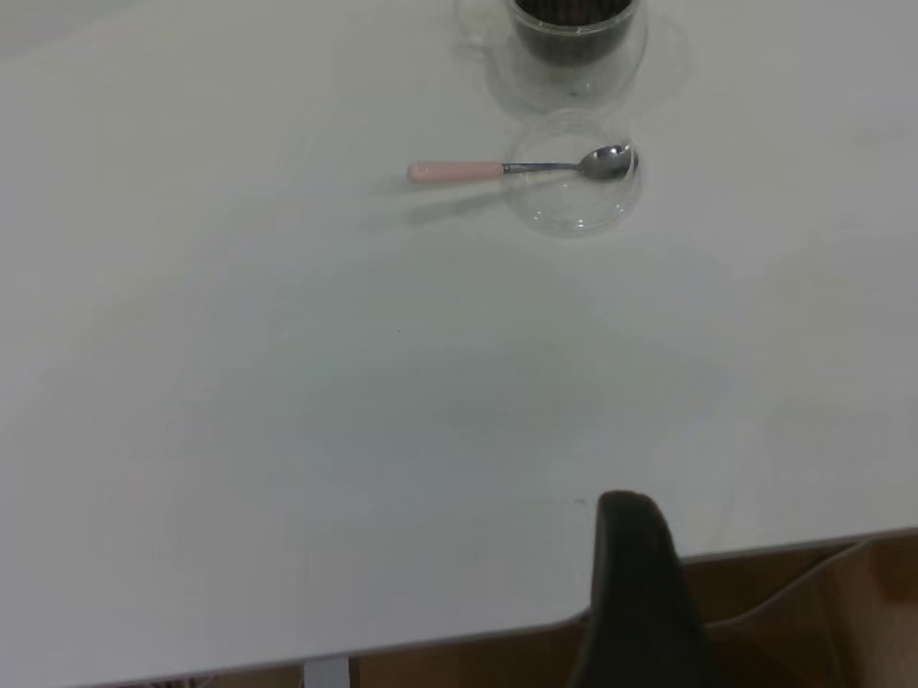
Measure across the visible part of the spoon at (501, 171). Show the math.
True span: about 14.0 cm
Opposite edges: (411, 180), (635, 160)
Apparent span = sqrt((635 - 411)^2 + (180 - 160)^2) = 225 px
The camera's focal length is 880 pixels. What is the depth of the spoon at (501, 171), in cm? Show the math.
Distance = focal length * true span / apparent span = 880 * 14.0 / 225 = 54.8 cm
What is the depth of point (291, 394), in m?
0.502
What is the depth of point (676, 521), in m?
0.455
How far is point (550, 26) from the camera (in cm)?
51.4
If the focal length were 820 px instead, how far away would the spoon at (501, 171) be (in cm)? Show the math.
Distance = focal length * true span / apparent span = 820 * 14.0 / 225 = 51.0 cm
